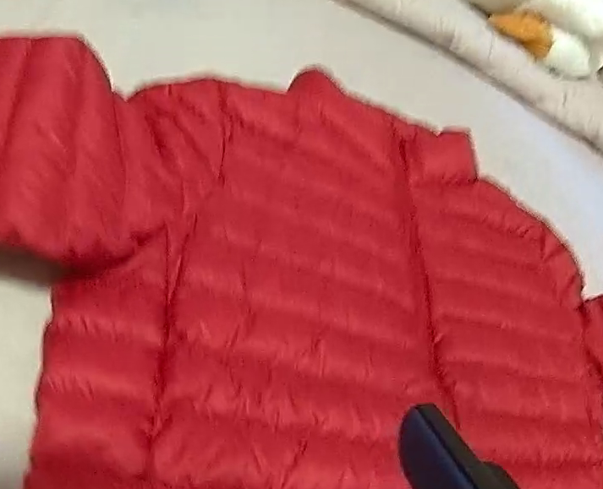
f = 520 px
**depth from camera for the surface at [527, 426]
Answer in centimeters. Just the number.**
30.5

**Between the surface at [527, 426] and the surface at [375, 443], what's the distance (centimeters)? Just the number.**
12.8

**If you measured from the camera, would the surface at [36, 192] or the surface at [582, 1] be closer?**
surface at [36, 192]

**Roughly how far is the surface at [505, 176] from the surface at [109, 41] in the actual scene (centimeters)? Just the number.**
44.6

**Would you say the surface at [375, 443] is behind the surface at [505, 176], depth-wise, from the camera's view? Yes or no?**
No

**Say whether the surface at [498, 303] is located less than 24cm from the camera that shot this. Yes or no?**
No

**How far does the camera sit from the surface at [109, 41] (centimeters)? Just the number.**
39.7

